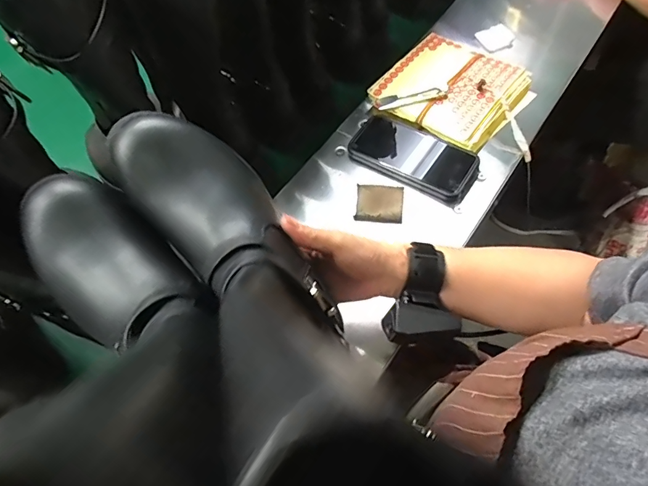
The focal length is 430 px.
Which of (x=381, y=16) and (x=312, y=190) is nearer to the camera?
(x=381, y=16)

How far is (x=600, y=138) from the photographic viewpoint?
3.442 ft

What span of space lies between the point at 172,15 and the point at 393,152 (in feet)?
1.933

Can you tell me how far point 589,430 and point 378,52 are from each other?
0.643m

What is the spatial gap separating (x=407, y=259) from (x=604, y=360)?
196 mm

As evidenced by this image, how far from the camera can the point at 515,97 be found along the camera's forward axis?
23.63 inches

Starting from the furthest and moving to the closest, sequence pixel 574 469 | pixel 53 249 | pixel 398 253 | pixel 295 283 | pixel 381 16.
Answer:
pixel 381 16
pixel 398 253
pixel 53 249
pixel 295 283
pixel 574 469

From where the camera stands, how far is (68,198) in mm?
321

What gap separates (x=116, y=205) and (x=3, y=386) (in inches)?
10.23

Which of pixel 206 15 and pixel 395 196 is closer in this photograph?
pixel 206 15

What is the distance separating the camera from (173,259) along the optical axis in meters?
0.335

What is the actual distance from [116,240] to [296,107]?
34.8cm

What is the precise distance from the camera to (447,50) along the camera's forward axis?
2.087 feet

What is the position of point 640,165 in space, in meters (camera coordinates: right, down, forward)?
(0.987, -0.242, 1.260)

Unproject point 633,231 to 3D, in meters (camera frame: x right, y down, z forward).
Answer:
(0.799, -0.030, 1.044)

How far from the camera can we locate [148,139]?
32.1cm

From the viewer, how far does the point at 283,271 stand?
279 mm

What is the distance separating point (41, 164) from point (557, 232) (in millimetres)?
1353

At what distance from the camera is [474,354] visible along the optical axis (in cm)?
54.4

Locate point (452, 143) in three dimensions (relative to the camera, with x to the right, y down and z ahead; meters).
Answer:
(0.173, -0.134, 0.566)

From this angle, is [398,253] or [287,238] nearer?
[287,238]

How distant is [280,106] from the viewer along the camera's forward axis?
23.02 inches

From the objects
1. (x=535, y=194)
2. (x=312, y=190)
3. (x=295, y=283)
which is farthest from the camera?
(x=535, y=194)
